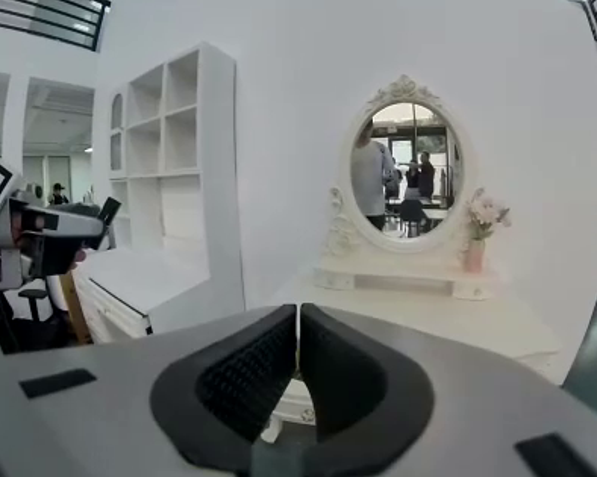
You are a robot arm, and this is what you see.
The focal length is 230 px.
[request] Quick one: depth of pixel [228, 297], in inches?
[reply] 47.9 inches
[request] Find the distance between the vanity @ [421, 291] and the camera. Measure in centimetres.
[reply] 86.4 centimetres
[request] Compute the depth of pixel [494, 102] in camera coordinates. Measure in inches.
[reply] 24.6 inches
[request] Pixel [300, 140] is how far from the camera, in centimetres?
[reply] 98.7 centimetres
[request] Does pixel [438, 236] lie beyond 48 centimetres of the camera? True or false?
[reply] true
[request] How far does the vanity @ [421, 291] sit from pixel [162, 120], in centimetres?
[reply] 147.7 centimetres
